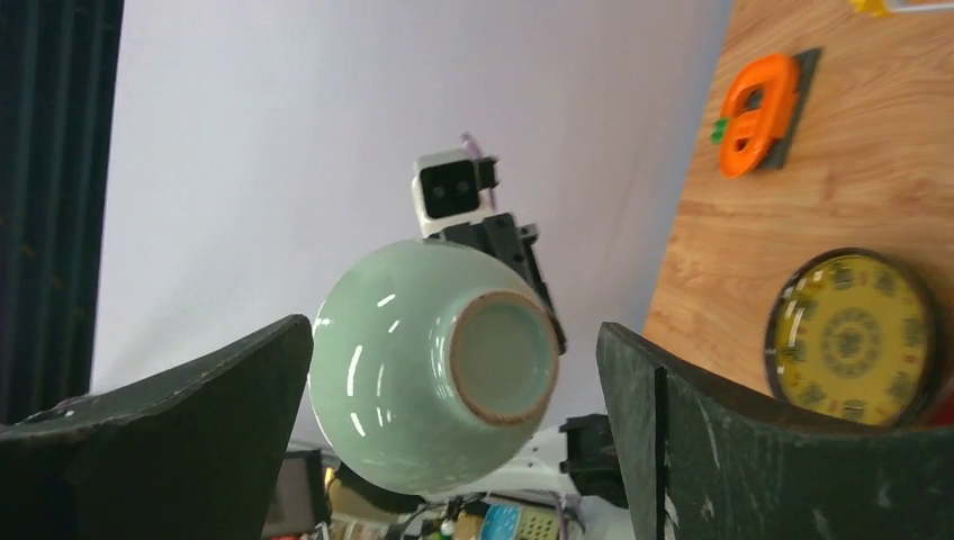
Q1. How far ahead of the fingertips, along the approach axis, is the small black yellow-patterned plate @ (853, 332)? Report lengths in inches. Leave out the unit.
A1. 4.6

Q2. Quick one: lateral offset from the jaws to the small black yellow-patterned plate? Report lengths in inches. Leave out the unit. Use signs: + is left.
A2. -11.9

